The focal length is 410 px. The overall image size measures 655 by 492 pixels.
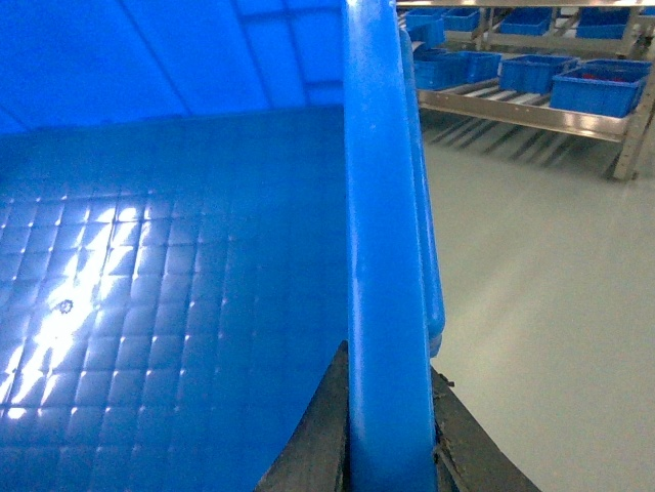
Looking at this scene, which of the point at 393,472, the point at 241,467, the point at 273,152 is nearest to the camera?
the point at 393,472

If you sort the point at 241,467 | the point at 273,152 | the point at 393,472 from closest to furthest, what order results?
the point at 393,472 → the point at 241,467 → the point at 273,152

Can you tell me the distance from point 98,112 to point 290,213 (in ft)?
0.603

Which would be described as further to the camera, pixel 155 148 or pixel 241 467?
pixel 155 148

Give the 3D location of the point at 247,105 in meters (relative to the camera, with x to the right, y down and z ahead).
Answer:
(-0.067, -0.114, 0.311)

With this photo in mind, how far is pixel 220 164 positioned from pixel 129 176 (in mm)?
72

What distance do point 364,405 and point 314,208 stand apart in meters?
0.210

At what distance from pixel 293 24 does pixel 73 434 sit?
27.0cm

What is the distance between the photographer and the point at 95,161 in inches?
12.62

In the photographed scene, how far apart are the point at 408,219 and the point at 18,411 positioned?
0.912ft

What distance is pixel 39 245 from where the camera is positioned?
0.975 ft

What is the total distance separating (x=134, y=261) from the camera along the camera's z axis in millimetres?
279

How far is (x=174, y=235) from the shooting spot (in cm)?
28.4

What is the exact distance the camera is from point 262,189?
0.288 metres

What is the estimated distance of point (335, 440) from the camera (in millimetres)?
69

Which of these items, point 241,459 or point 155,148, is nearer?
point 241,459

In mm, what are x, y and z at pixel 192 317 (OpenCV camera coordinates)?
(-89, 39, 256)

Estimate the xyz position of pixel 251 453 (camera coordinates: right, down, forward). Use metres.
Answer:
(-0.045, 0.105, 0.218)

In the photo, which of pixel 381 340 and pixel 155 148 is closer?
pixel 381 340

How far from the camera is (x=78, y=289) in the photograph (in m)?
0.277

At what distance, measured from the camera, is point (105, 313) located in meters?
0.267

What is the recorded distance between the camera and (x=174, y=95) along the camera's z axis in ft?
0.997

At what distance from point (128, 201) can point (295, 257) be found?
138 millimetres
